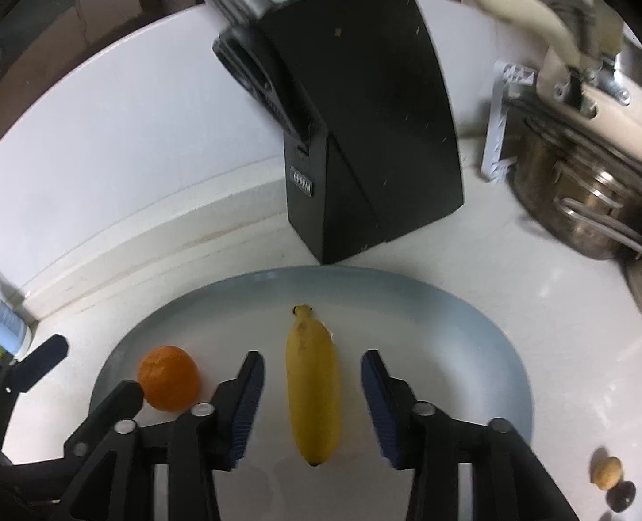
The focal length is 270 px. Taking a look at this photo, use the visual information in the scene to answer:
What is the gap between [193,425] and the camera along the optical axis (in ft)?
0.20

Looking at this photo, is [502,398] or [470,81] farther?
[470,81]

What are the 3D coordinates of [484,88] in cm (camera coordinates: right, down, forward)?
(22.3, -24.2, 27.0)

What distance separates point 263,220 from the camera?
298 millimetres

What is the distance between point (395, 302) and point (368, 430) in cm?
8.8

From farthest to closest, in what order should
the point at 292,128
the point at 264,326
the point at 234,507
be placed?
the point at 264,326 > the point at 292,128 > the point at 234,507

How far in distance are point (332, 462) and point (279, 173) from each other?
26.1 centimetres

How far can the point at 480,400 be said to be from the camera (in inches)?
5.13

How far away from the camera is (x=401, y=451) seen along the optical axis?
6.0 centimetres

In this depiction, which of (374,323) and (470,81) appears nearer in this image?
(374,323)

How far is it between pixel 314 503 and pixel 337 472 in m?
0.02

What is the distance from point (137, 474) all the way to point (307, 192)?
203mm

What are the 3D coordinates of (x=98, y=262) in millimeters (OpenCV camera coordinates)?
(-268, -6, 251)

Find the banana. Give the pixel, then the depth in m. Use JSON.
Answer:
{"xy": [313, 393], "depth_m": 0.135}

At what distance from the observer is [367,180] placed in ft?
0.63

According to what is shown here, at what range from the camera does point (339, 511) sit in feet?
0.33

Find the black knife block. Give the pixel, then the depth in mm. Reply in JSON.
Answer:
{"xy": [374, 137], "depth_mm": 169}

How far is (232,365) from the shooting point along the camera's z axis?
0.582 ft

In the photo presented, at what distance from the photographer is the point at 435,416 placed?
6.7cm

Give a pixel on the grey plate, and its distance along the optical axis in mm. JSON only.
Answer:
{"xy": [476, 336], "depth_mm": 150}
